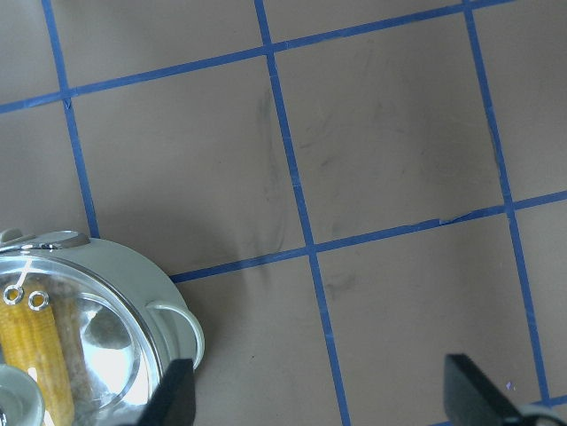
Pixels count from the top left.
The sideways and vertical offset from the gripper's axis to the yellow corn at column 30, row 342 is 26.7 cm to the left and 9.2 cm down.
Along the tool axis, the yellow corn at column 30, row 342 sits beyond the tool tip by 24.0 cm.
